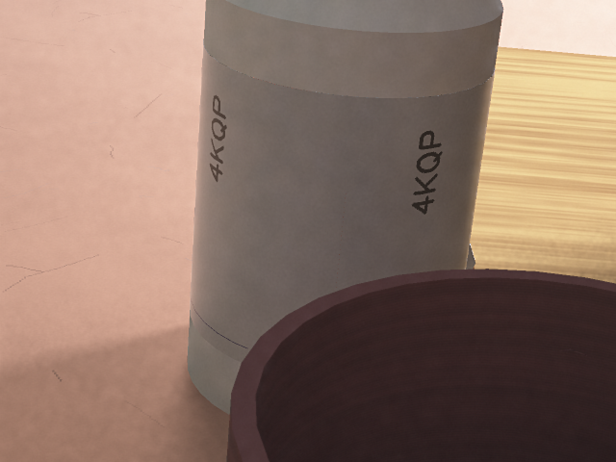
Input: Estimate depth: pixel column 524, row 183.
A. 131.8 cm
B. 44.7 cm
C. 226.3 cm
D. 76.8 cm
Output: B
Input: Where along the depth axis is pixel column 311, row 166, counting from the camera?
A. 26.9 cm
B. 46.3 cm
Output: A
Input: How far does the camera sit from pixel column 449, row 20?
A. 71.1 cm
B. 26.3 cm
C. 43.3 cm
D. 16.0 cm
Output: B
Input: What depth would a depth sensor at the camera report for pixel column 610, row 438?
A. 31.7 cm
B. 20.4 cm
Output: B
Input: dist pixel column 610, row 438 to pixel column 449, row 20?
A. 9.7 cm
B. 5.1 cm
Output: A
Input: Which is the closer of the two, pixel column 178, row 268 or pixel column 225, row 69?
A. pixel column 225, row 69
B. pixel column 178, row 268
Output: A
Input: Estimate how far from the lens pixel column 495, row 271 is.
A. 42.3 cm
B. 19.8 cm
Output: B
